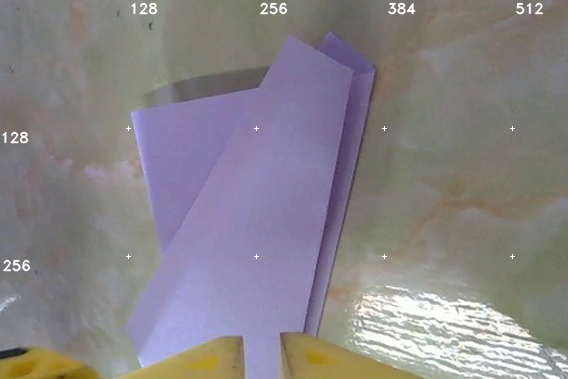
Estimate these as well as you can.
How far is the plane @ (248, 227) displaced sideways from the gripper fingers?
left by 0.3 cm
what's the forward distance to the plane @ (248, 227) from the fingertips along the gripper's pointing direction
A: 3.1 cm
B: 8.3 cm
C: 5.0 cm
C: 5.0 cm
